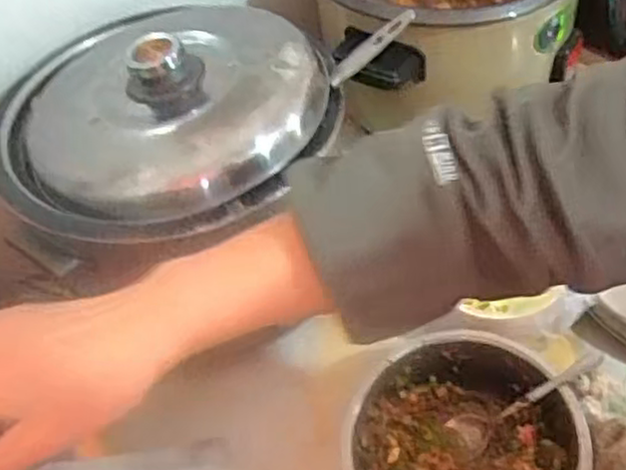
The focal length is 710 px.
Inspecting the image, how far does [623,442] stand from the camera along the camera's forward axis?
0.64 metres

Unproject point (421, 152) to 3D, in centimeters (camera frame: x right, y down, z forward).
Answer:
(5.7, -4.3, 36.1)

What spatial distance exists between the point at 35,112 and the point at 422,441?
460mm

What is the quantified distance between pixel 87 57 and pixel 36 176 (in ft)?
0.50

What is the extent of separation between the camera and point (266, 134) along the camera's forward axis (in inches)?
24.22

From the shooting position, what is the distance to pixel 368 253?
0.35 metres

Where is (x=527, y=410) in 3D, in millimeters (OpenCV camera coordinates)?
(201, 163, 648)

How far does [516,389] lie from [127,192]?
1.302 feet

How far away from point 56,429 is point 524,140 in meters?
0.26

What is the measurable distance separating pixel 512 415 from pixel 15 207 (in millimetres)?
463

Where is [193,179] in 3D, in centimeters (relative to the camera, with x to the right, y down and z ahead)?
(-8.9, -4.5, 58.0)

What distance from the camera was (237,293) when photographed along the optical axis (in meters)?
0.36

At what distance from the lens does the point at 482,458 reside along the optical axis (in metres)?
0.67

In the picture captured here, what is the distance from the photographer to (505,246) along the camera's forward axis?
35.7 cm

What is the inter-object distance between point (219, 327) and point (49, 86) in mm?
429

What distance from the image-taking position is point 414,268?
0.36m

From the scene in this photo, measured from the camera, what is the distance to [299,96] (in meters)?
0.64

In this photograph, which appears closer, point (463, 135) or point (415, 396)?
point (463, 135)

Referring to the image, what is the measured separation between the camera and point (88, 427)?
362 mm
